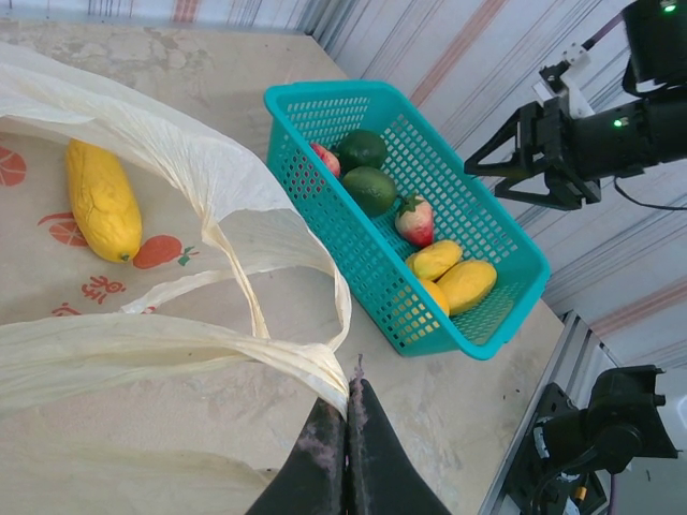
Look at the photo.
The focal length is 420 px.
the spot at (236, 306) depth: 39.4cm.
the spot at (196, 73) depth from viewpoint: 55.7cm.
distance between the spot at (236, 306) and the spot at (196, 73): 34.7cm.
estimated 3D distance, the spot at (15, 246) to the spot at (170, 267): 11.4cm.
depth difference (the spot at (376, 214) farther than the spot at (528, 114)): 17.6cm.
